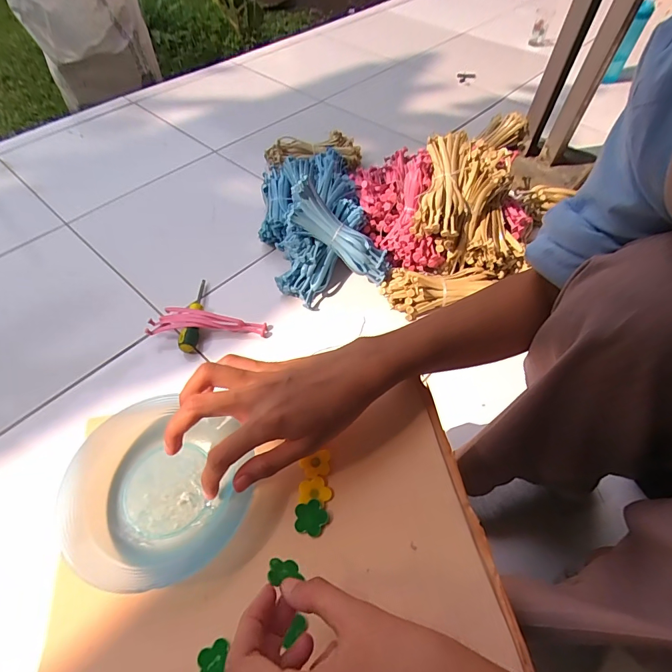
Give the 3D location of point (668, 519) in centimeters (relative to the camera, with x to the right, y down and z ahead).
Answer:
(19.0, 10.4, 22.5)

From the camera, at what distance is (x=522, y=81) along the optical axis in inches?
48.50

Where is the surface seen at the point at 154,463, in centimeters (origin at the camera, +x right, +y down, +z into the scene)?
(-13.8, 9.7, 29.8)

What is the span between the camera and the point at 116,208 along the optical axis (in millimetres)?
844

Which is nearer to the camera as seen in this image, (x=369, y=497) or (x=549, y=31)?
(x=369, y=497)

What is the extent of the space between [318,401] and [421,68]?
4.373ft

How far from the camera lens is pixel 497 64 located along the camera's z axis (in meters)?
1.210

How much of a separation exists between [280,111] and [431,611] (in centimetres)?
114.7

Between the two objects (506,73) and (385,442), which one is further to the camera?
(506,73)

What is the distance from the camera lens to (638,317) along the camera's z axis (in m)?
0.216

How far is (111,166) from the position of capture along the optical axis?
100.6 centimetres

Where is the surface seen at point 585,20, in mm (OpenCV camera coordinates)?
(434, -550, 686)

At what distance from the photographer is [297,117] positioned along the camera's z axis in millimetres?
1093

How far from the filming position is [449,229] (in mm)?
623

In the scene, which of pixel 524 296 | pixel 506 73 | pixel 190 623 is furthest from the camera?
pixel 506 73

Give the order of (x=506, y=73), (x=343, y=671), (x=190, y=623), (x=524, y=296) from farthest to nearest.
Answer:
(x=506, y=73) > (x=524, y=296) > (x=190, y=623) > (x=343, y=671)

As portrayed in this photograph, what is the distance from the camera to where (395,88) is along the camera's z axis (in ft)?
4.047

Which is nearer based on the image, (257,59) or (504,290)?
(504,290)

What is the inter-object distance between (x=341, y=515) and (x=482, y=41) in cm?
154.3

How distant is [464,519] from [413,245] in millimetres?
487

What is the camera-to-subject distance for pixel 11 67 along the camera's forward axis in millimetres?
1733

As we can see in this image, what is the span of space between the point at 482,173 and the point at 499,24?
1045mm

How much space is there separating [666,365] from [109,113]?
4.222ft
